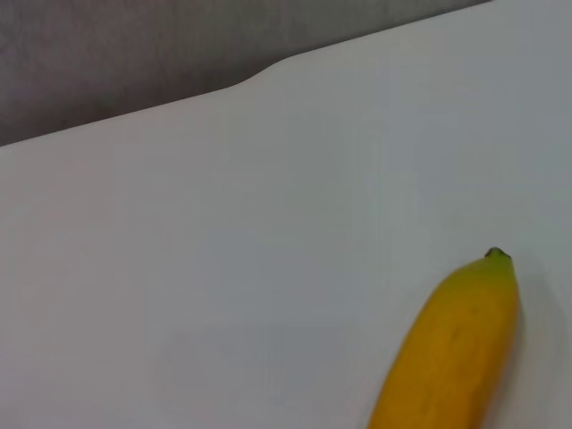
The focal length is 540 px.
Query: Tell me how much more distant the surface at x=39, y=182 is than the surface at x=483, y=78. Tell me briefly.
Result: Looks like 8 centimetres.
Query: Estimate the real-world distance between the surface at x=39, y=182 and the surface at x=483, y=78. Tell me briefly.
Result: The distance is about 35 centimetres.
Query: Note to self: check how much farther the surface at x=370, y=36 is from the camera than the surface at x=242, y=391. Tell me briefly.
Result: The surface at x=370, y=36 sits 14 centimetres further back.
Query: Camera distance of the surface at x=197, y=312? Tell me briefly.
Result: Roughly 34 centimetres from the viewpoint.
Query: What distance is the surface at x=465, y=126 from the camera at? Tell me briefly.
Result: Somewhere near 36 centimetres.
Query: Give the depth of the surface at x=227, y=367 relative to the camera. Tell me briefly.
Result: It's about 30 centimetres away.
